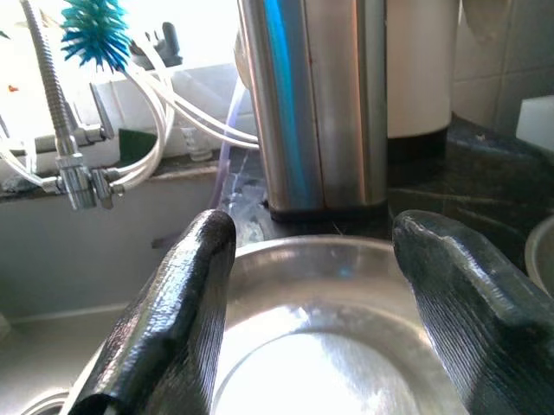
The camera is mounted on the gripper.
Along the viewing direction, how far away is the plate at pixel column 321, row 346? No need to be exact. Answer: 19 cm
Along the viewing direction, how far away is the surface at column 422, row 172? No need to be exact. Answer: 36 cm
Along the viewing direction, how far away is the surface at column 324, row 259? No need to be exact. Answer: 21 cm
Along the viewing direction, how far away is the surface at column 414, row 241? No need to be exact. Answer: 8 cm
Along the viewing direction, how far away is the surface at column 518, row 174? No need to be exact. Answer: 33 cm
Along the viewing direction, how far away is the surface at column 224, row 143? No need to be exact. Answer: 46 cm
